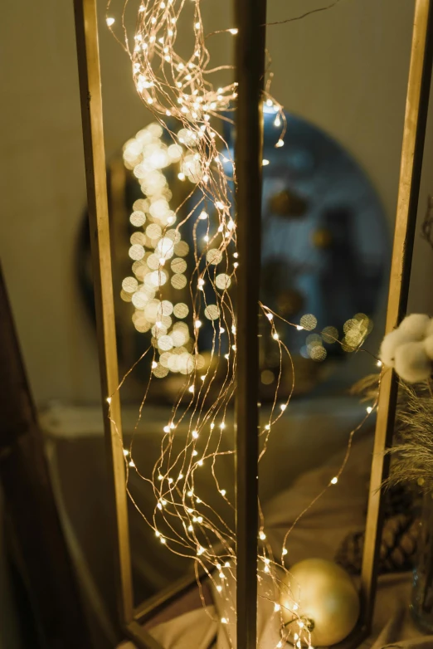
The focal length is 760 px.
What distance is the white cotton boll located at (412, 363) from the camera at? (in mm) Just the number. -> 643
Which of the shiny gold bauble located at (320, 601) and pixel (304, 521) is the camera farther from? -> pixel (304, 521)
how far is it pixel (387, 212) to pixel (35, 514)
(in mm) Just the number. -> 637
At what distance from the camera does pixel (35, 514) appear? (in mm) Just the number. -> 892
